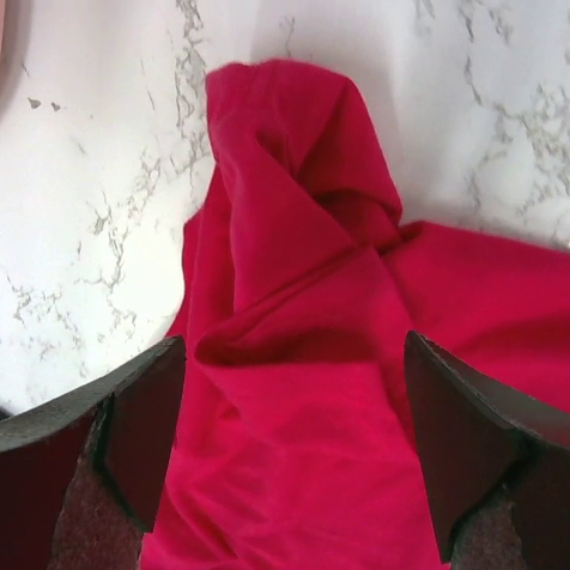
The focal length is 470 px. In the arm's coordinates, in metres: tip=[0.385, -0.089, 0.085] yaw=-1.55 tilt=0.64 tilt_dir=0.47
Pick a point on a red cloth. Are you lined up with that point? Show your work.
Red cloth: pixel (295, 478)
Where the gripper would land if lowered vertically: (326, 305)
Error right in the picture ≈ -0.022 m
Error up in the picture ≈ -0.109 m
Picture right, in the arm's axes = (cos(yaw), sin(yaw)) = (cos(-1.55), sin(-1.55)) = (0.021, -1.000)
Picture up, in the arm's axes = (-sin(yaw), cos(yaw)) = (1.000, 0.021)
Move = error right · picture right + error up · picture up = -0.022 · (0.021, -1.000) + (-0.109) · (1.000, 0.021) = (-0.109, 0.020) m
Goal = tip + move = (0.385, -0.089) + (-0.109, 0.020) = (0.276, -0.069) m
Length of the move = √((-0.109)² + 0.020²) = 0.111 m
Lined up (within 0.02 m)? 0.111 ≥ 0.02, so no
